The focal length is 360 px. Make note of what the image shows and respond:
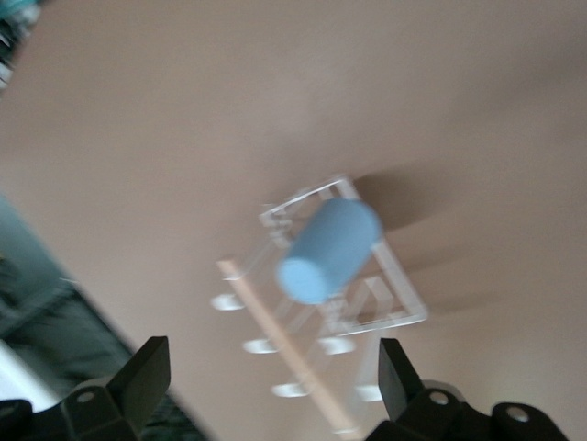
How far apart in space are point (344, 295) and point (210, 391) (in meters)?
0.519

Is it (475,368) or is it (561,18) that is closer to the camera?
(561,18)

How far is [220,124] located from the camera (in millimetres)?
468

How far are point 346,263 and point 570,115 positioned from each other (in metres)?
0.240

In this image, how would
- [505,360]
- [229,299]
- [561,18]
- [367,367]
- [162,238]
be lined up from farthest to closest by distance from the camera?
[162,238] > [367,367] > [505,360] > [229,299] > [561,18]

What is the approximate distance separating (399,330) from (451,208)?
8.42 inches

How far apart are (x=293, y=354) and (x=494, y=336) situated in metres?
0.281

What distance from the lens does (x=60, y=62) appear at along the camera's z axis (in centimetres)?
52.6

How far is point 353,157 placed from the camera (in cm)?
41.8

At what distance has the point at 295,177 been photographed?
462 millimetres

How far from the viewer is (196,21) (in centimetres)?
41.1

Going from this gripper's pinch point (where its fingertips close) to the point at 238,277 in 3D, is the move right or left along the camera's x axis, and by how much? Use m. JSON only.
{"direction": "left", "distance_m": 0.044}

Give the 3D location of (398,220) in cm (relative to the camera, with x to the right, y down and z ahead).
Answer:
(12.5, -0.4, 43.5)

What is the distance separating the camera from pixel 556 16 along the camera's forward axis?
288 millimetres

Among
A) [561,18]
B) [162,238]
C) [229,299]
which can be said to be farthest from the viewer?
[162,238]

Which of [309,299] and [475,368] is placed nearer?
[309,299]

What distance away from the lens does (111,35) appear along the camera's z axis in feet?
1.534

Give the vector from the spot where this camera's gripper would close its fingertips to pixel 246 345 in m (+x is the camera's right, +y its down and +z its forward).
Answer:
(-0.088, 0.176, 0.534)

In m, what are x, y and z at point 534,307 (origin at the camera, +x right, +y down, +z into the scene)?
(0.283, 0.098, 0.419)

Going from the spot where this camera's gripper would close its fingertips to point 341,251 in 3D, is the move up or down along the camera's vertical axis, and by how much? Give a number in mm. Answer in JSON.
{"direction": "up", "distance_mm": 37}

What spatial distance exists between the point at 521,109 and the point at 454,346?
12.79 inches

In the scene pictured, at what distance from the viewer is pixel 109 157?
585mm

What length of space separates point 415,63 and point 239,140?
23.2 centimetres

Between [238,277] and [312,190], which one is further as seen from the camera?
[312,190]

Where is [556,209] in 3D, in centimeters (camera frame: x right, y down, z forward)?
(26.4, -1.6, 35.8)

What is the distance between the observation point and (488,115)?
341 mm

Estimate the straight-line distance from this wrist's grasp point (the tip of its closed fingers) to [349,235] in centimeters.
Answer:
20.5
